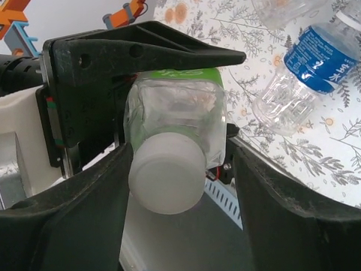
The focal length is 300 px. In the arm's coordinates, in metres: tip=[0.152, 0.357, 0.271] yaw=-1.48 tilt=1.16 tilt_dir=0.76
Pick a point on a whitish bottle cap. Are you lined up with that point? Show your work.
Whitish bottle cap: at (167, 177)
Spot straight below the gripper: (216, 146)
Error right in the image ≈ 0.025 m (measured parallel to the ground, though from here the point appears left of the landing spot)
Error up in the image ≈ -0.004 m
Image right, in the arm's axes = (cos(yaw), sin(yaw)) = (cos(-1.48), sin(-1.48)) = (0.091, -0.996)
Image up, in the arm's axes = (-sin(yaw), cos(yaw)) = (0.996, 0.091)
Move = error right × image right + error up × image up = 0.025 × (0.091, -0.996) + (-0.004) × (0.996, 0.091) = (-0.002, -0.025) m
Target = tip + move = (0.152, 0.357) + (-0.002, -0.025) = (0.150, 0.332) m
Distance to move = √((-0.002)² + (-0.025)²) = 0.025 m
Lined up (within 0.02 m)? 0.025 ≥ 0.02, so no
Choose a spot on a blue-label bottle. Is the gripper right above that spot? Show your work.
Blue-label bottle: at (316, 65)
Spot straight below the gripper: (216, 146)
Error right in the image ≈ -0.049 m (measured parallel to the ground, though from here the point appears right of the landing spot)
Error up in the image ≈ 0.059 m
Image right, in the arm's axes = (cos(yaw), sin(yaw)) = (cos(-1.48), sin(-1.48)) = (0.091, -0.996)
Image up, in the arm's axes = (-sin(yaw), cos(yaw)) = (0.996, 0.091)
Move = error right × image right + error up × image up = -0.049 × (0.091, -0.996) + 0.059 × (0.996, 0.091) = (0.054, 0.054) m
Target = tip + move = (0.152, 0.357) + (0.054, 0.054) = (0.206, 0.411) m
Distance to move = √(0.054² + 0.054²) = 0.076 m
Lined up (within 0.02 m)? 0.076 ≥ 0.02, so no
